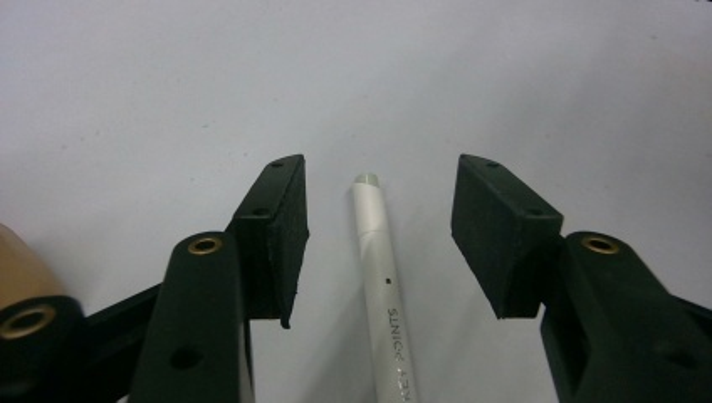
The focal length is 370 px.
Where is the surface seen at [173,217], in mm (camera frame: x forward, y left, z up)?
(154, 77, -7)

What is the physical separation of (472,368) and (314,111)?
13.5cm

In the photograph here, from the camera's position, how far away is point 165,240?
0.487 ft

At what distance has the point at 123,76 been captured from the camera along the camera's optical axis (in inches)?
7.78

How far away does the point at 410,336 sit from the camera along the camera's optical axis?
13.1 cm

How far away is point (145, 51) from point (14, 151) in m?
0.084

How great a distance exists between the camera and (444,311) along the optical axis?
13.6 cm

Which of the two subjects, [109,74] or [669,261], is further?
[109,74]

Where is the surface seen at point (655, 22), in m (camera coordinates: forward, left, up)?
(0.233, -0.192, 0.115)

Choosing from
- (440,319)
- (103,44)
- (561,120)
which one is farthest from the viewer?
(103,44)

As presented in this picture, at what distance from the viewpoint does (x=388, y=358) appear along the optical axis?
0.118m

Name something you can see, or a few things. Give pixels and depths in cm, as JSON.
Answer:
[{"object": "white pen", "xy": [380, 277], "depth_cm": 13.1}]

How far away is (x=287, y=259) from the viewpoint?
0.084 meters

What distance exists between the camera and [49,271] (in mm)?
130

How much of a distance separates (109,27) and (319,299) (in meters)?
0.212

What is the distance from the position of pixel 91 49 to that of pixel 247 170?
133 mm

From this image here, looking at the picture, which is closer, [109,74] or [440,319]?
[440,319]

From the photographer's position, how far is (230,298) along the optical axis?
61mm
